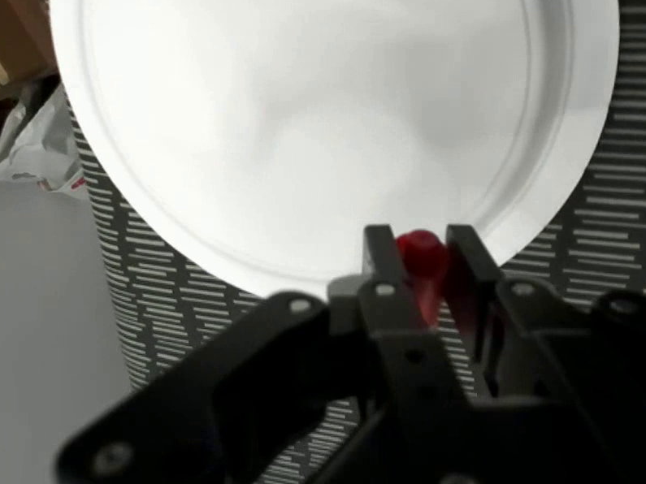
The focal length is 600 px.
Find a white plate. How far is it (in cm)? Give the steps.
Position in the image: (339, 61)
Opposite edges: (71, 100), (608, 100)
Size in the image = 608 - 71 = 537 px
Actual size ~ 25.8 cm
Depth = focal length * actual size / size in the image = 600 * 25.8 / 537 = 28.8 cm
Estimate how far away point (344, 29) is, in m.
0.258
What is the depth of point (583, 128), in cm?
24.8
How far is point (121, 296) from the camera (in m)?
0.378
